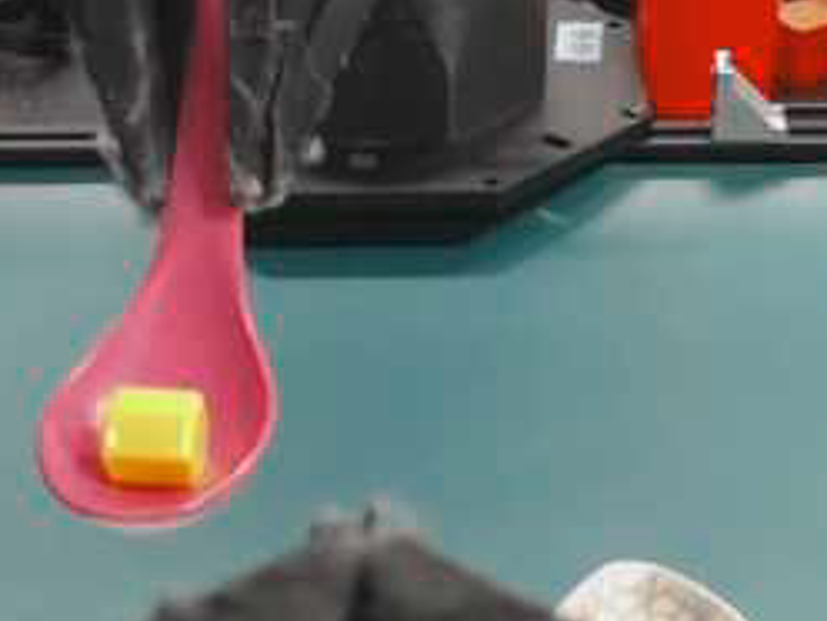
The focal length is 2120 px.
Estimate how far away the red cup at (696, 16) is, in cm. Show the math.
Actual size ≈ 5.5 cm
Opposite edges: (635, 16), (778, 16)
Size in pixels = 778 - 635 = 143 px
Depth = focal length × actual size / size in pixels = 2120 × 5.5 / 143 = 81.5 cm
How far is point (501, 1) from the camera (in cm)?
75.2
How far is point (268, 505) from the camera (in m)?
0.63
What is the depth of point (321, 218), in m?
0.75
